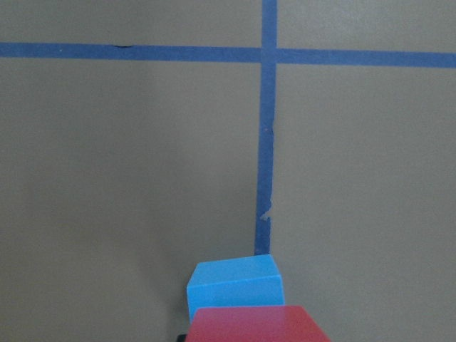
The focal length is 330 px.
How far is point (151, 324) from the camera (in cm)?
21.6
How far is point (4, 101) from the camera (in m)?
0.219
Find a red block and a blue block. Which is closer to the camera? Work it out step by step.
Red block: pixel (257, 324), depth ≈ 13.6 cm
Blue block: pixel (235, 287), depth ≈ 16.5 cm
Comparison: 13.6 < 16.5
Closer to the camera: red block
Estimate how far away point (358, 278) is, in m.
0.215
